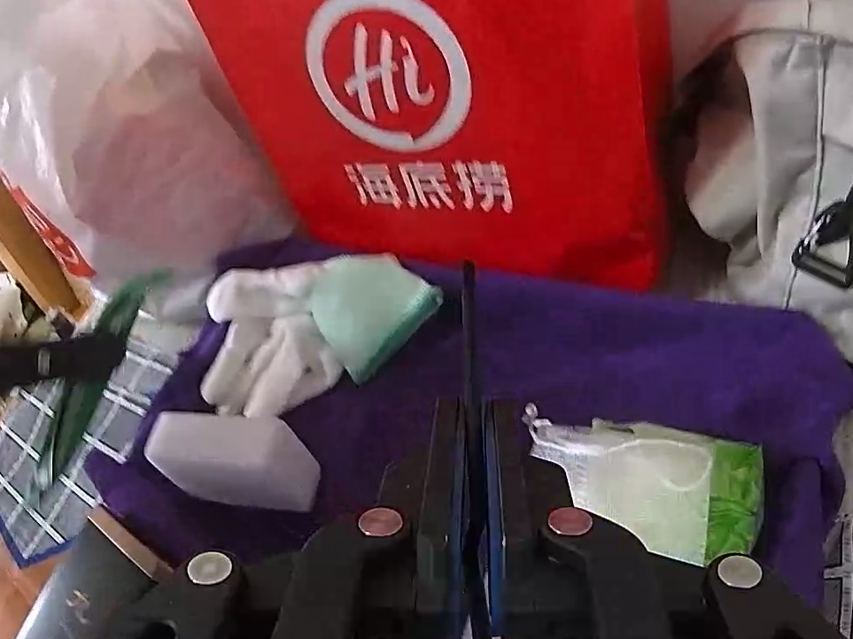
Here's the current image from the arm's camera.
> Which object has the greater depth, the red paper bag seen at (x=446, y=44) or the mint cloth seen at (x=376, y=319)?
the mint cloth
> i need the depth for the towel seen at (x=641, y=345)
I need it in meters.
0.266 m
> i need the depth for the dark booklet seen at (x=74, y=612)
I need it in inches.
6.4 in
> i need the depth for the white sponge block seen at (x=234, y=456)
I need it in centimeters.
22.4 cm
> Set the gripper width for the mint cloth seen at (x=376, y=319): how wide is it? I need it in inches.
2.6 in
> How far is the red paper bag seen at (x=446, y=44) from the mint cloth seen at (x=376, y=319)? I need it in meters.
0.156 m
